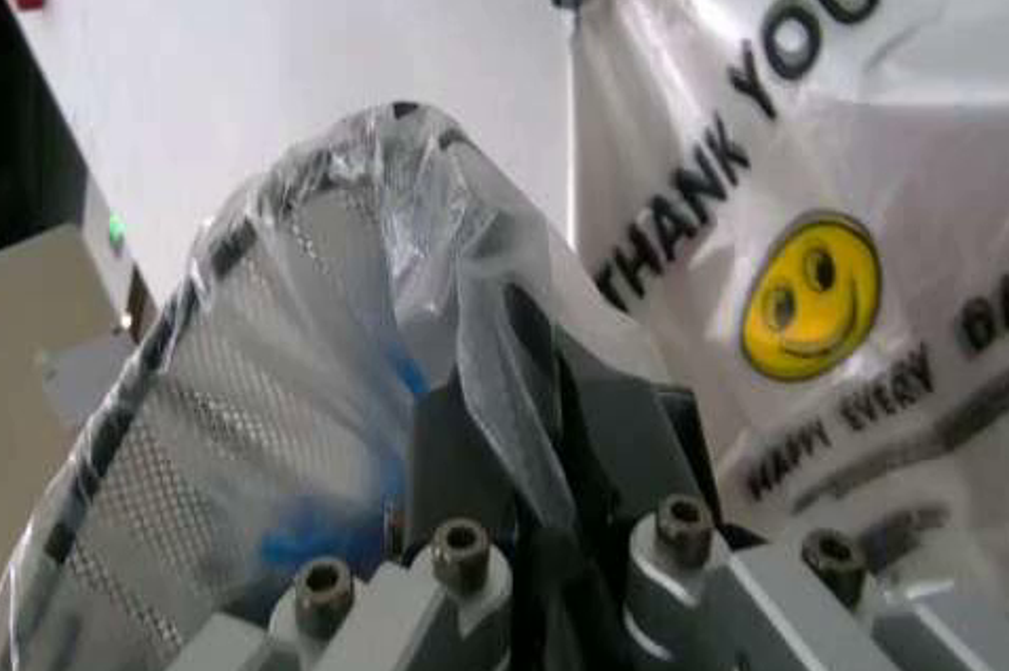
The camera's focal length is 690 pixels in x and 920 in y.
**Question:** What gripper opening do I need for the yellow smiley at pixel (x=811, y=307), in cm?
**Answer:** Around 7cm, I'd say.

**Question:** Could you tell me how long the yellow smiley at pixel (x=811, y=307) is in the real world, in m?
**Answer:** It's 0.10m long.

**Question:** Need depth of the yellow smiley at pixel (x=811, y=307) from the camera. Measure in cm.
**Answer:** I'd say 39cm.

